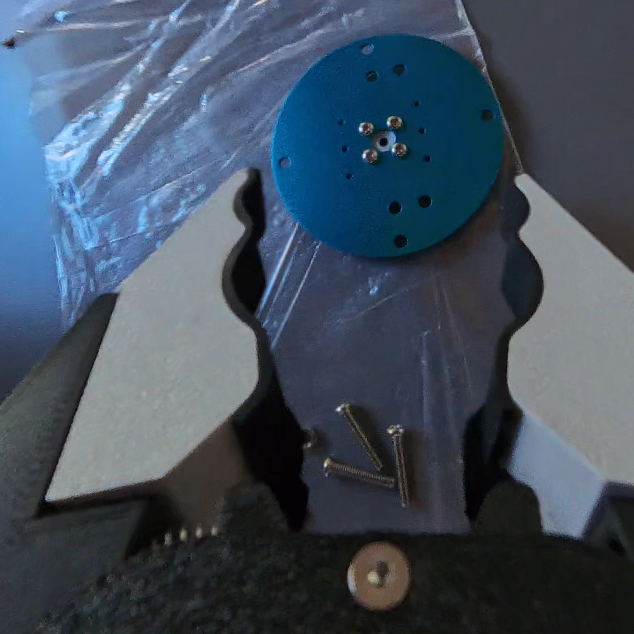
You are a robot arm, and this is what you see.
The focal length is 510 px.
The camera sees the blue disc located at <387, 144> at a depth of 16.2 centimetres.
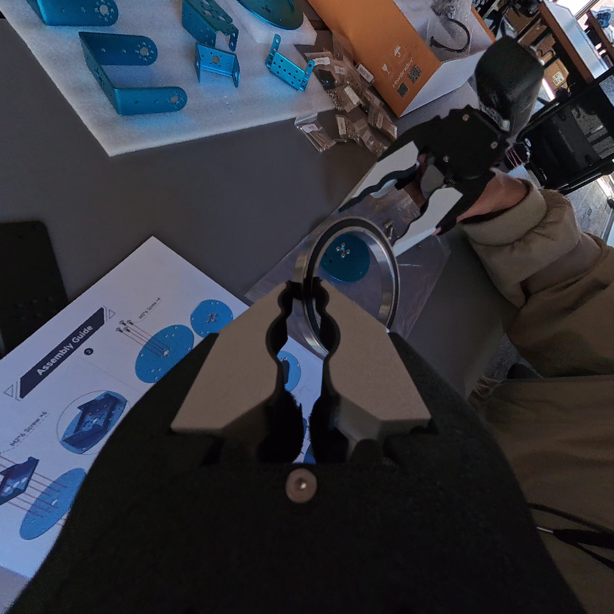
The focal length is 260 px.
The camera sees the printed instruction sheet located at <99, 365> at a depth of 18.6 centimetres.
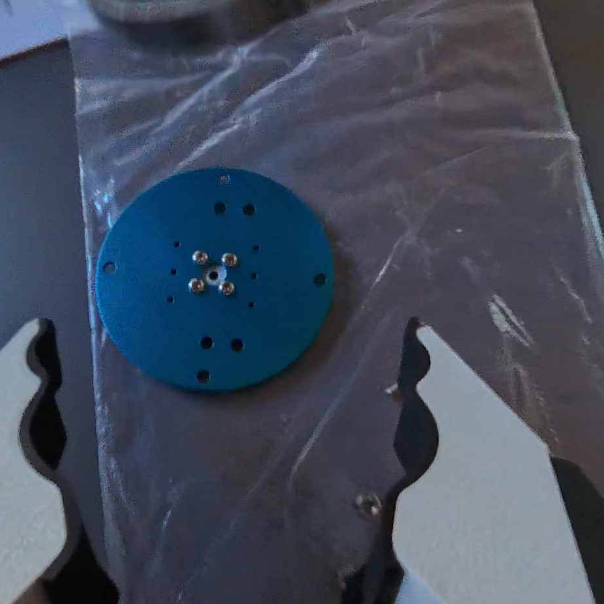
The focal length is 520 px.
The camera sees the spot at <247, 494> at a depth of 15.7 centimetres.
